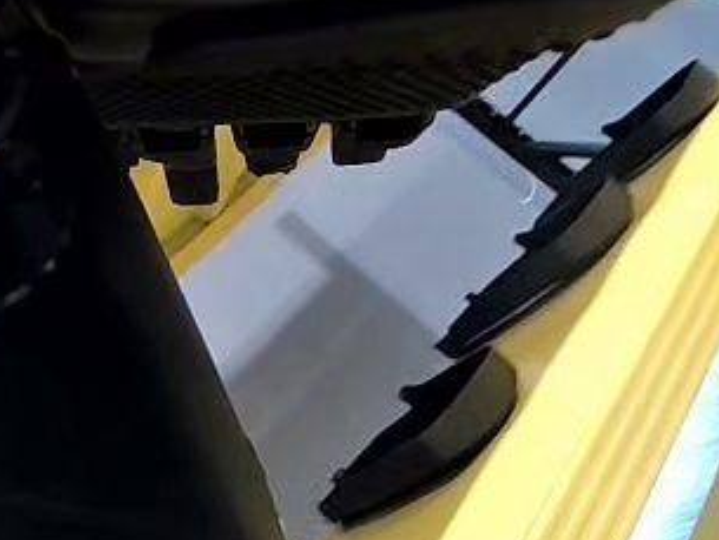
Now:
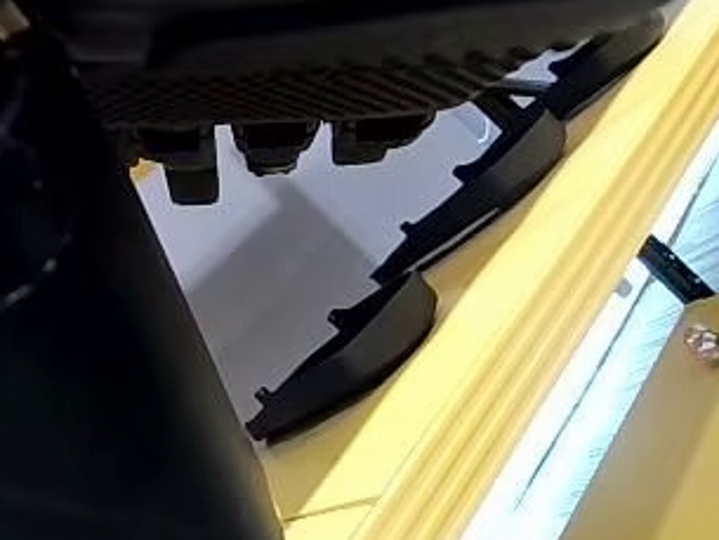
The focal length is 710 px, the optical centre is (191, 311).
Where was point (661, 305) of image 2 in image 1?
out of view
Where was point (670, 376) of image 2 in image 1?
out of view
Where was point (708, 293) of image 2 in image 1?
out of view
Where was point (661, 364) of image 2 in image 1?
out of view
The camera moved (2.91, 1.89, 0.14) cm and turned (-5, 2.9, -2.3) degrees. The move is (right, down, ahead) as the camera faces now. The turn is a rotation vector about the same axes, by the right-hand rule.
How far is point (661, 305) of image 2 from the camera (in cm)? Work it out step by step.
In image 1: out of view, so can't triangulate
Depth by eye ≈ 107.1 cm
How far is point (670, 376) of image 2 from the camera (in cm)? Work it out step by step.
In image 1: out of view, so can't triangulate
Depth by eye ≈ 92.3 cm
